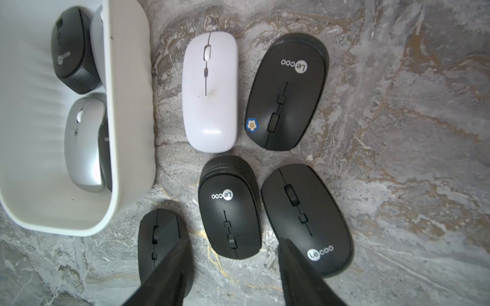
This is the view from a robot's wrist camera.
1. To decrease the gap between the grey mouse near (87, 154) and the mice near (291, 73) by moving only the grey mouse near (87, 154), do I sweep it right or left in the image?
Right.
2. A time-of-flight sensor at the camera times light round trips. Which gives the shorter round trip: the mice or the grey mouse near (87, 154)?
The mice.
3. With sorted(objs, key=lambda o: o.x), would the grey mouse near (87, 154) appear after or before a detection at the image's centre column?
Before.
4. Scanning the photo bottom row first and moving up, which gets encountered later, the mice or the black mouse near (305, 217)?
The mice.
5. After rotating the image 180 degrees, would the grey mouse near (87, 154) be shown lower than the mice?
No.
